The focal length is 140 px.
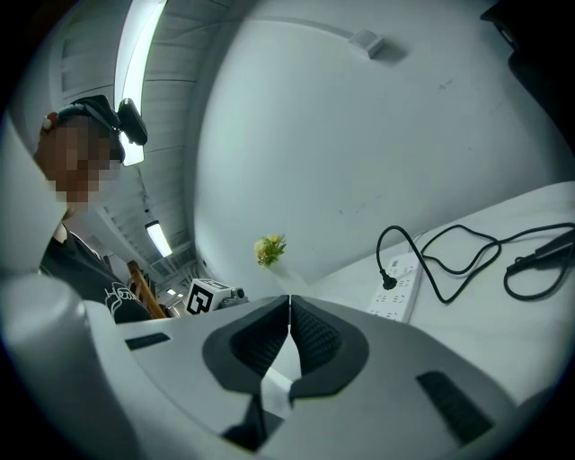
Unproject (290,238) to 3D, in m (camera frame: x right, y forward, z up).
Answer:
(0.015, 0.775, -0.052)

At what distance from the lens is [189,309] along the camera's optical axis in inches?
7.37

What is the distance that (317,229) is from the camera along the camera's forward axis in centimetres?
64.2

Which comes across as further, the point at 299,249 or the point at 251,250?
the point at 251,250

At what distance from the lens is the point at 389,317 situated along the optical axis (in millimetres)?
196

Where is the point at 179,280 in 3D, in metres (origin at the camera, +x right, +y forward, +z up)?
(-3.520, 3.553, -1.663)

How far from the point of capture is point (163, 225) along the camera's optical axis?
198.8 centimetres

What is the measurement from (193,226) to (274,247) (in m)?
2.29

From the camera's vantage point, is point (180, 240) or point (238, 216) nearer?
point (238, 216)

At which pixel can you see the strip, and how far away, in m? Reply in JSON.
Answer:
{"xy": [399, 290], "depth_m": 0.227}

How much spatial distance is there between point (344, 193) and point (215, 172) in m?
1.02

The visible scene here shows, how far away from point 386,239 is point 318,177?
1.203 ft

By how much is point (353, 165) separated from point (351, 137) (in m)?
0.10

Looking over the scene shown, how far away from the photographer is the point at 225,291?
0.22m

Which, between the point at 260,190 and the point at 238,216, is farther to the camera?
the point at 238,216

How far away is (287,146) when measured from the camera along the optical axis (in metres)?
0.55

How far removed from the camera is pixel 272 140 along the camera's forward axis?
1.905ft

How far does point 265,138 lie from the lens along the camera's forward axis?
600 mm
